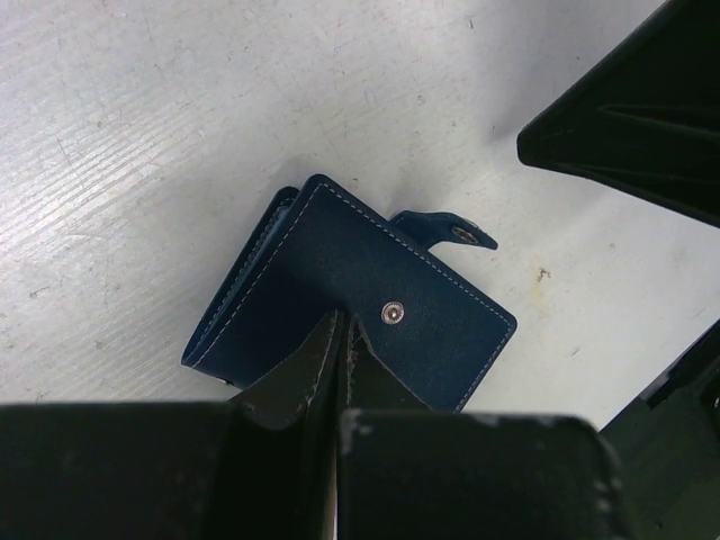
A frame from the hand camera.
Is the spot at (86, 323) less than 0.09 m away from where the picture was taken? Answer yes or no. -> no
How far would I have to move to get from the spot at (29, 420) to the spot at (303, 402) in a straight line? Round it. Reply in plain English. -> ~0.05 m
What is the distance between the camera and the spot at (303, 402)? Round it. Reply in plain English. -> The depth is 0.08 m.
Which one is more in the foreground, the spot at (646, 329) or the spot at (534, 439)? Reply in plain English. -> The spot at (534, 439) is nearer.
